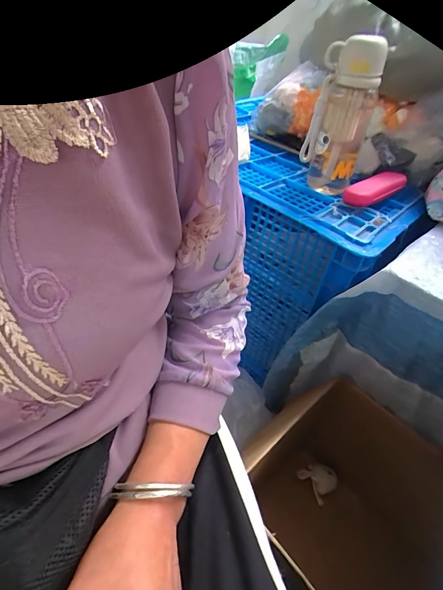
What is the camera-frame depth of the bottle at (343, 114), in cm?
55.9
